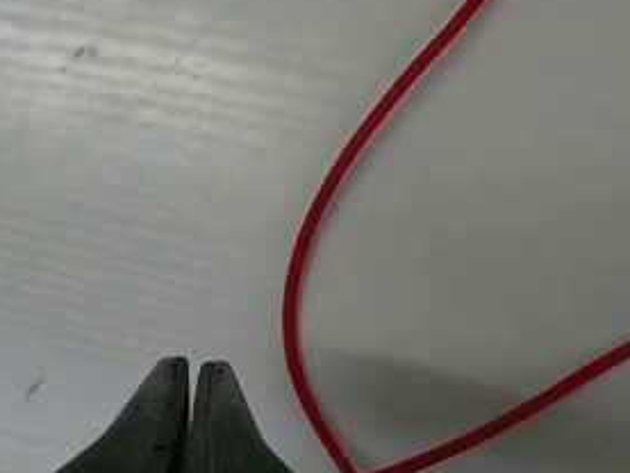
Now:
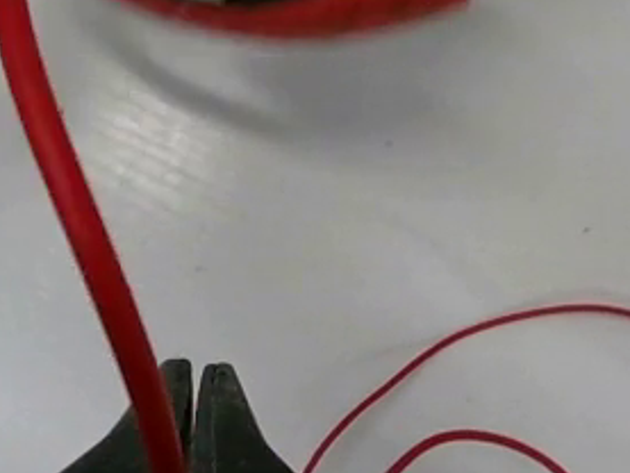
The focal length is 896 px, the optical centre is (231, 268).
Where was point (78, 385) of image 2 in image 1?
out of view
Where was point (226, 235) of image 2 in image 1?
out of view
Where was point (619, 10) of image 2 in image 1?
out of view
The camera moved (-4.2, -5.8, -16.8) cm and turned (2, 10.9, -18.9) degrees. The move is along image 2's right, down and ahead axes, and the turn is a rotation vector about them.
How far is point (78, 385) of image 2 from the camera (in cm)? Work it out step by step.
Match in image 1: out of view, so can't triangulate
Depth ≈ 36.8 cm
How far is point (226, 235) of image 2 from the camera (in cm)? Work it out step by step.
Match in image 1: out of view, so can't triangulate
Depth ≈ 36.7 cm
